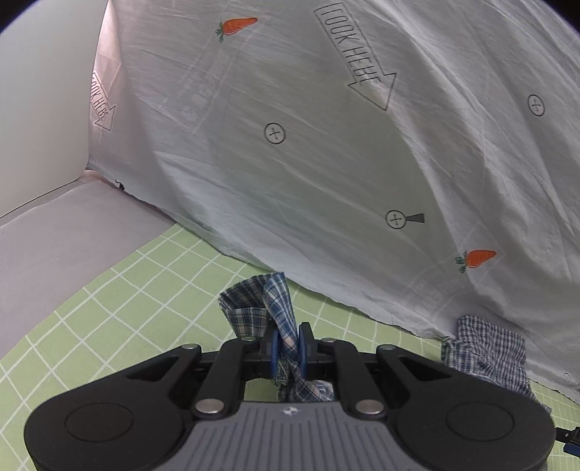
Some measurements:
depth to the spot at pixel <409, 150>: 26.7 cm
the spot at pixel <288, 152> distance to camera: 32.2 cm
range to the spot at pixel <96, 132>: 38.9 cm
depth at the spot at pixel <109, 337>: 21.4 cm
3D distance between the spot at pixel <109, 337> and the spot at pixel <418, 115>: 39.8 cm
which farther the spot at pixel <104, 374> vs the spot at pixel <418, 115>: The spot at pixel <418, 115>
